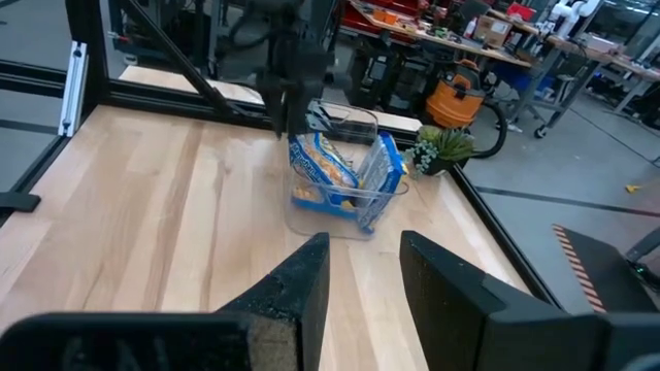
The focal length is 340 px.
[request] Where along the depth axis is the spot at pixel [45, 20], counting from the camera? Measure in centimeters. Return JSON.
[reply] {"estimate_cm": 265}
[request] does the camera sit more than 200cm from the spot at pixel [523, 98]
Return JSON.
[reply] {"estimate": true}
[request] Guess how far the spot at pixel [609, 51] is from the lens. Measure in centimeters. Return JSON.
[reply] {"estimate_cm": 320}
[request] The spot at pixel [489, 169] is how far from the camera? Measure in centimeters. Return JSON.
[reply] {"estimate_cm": 276}
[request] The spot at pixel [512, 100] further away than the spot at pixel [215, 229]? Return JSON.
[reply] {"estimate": true}
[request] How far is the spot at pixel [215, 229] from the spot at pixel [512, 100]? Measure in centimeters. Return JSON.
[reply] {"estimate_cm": 413}
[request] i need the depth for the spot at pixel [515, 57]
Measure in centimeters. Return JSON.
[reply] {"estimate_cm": 330}
